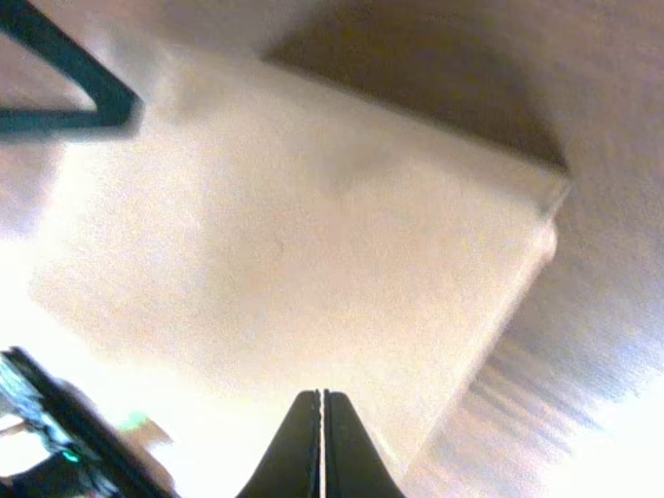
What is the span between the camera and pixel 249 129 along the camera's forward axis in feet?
0.508

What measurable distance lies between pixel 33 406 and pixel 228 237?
1.711ft

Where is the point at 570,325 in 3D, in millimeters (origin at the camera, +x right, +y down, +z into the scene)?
(114, 37, 215)

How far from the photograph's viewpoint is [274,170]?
0.150m

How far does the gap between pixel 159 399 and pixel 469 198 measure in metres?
0.143

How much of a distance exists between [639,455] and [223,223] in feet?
0.723

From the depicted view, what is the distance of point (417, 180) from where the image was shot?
13.0 centimetres

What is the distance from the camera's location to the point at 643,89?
7.05 inches

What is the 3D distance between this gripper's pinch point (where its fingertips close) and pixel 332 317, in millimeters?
52

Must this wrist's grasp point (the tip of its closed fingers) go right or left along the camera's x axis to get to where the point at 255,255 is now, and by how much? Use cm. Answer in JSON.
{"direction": "left", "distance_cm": 2.5}

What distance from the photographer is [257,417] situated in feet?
0.527

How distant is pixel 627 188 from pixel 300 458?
0.188 meters

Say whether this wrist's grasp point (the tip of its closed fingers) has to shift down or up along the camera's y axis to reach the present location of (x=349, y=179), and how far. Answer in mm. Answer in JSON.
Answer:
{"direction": "up", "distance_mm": 56}

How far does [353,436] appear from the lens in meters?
0.072

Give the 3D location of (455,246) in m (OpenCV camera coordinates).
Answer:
(0.035, -0.001, 0.128)

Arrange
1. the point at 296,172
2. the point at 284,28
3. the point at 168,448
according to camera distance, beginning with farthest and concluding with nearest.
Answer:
the point at 168,448
the point at 284,28
the point at 296,172

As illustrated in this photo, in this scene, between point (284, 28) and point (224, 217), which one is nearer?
point (224, 217)

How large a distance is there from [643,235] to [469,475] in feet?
0.542

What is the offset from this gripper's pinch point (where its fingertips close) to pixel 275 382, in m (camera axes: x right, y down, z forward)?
(-0.018, 0.012, 0.061)

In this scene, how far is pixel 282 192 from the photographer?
0.491ft

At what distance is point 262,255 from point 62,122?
0.275 ft

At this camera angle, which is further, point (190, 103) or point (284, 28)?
point (284, 28)

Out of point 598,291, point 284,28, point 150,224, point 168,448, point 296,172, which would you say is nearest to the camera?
point 296,172

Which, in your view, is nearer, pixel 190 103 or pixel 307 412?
pixel 307 412

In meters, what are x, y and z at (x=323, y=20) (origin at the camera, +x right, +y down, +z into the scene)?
(-0.005, -0.124, 0.241)

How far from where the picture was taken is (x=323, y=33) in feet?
0.799

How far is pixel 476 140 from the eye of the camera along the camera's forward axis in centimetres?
21.6
